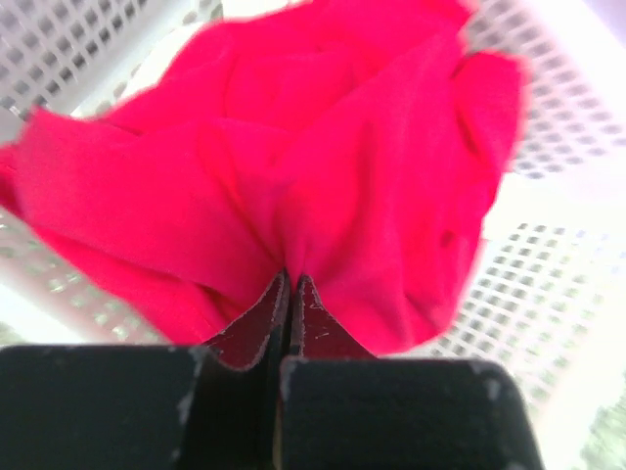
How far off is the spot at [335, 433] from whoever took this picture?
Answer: It's roughly 2.9 centimetres from the lens.
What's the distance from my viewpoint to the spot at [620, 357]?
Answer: It's 19.5 centimetres away.
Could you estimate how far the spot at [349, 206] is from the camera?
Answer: About 16.3 centimetres.
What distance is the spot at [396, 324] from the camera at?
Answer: 17.7 centimetres.
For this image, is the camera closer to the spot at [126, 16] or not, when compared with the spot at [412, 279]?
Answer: no
